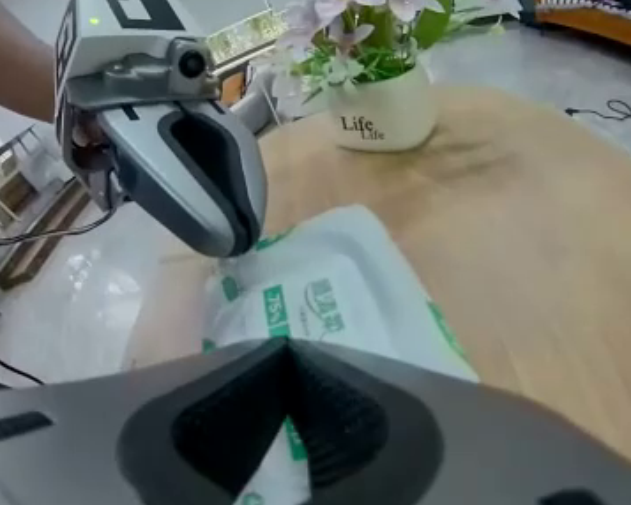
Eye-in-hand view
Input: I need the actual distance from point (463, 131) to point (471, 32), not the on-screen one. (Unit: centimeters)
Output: 296.6cm.
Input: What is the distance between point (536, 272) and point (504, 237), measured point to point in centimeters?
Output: 3.5cm.
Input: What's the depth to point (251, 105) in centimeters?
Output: 156.6cm.
